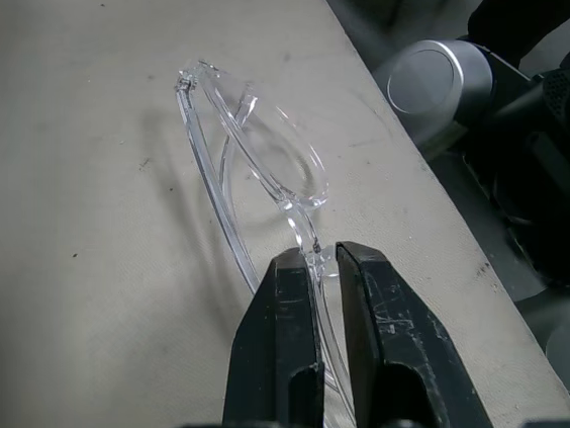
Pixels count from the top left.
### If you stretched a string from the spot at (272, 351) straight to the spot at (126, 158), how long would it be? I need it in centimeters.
approximately 9.7 cm

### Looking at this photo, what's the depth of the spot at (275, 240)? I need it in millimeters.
approximately 130 mm

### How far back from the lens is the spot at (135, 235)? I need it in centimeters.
approximately 12.5 cm

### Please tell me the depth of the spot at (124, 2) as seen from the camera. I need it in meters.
approximately 0.161 m

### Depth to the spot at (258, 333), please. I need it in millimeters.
approximately 67 mm

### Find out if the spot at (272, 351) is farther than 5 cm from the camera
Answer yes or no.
yes

